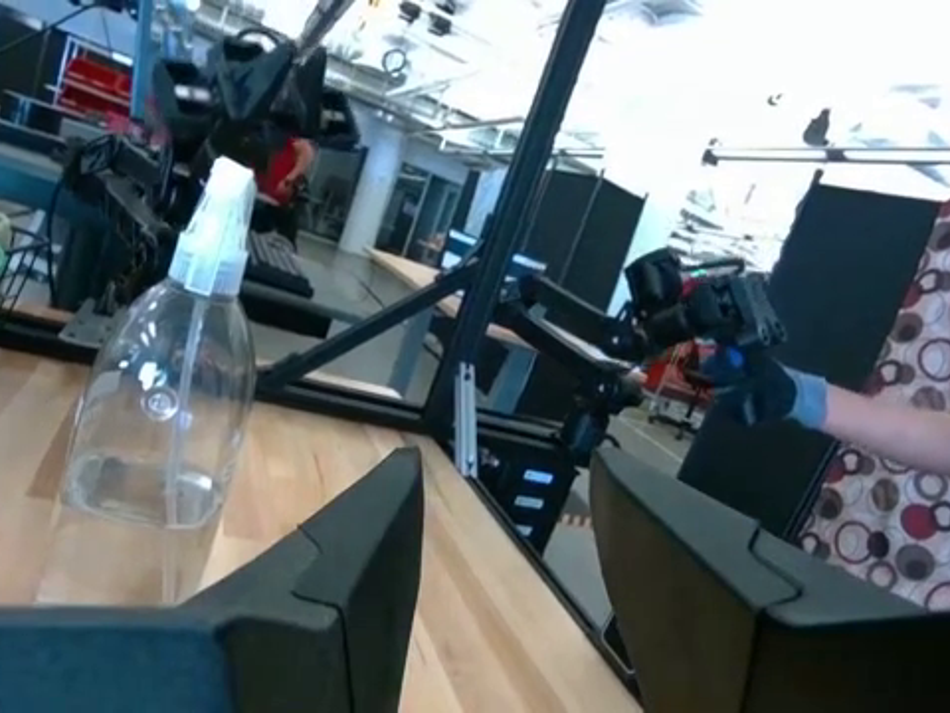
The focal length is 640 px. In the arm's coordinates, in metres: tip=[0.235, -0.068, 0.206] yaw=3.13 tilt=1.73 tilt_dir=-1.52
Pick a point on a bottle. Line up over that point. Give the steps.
Bottle: pixel (165, 403)
Going straight down, the gripper lands: below the image
Error right in the image ≈ -0.120 m
Error up in the image ≈ 0.174 m
Image right, in the arm's axes = (cos(yaw), sin(yaw)) = (cos(3.13), sin(3.13)) = (-1.000, 0.012)
Image up, in the arm's axes = (-sin(yaw), cos(yaw)) = (-0.012, -1.000)
Move = error right · image right + error up · image up = -0.120 · (-1.000, 0.012) + 0.174 · (-0.012, -1.000) = (0.118, -0.175) m
Goal = tip + move = (0.235, -0.068) + (0.118, -0.175) = (0.353, -0.243) m
Distance to move = √(0.118² + (-0.175)²) = 0.211 m
Lined up before the move (within 0.02 m)? 0.211 ≥ 0.02, so no
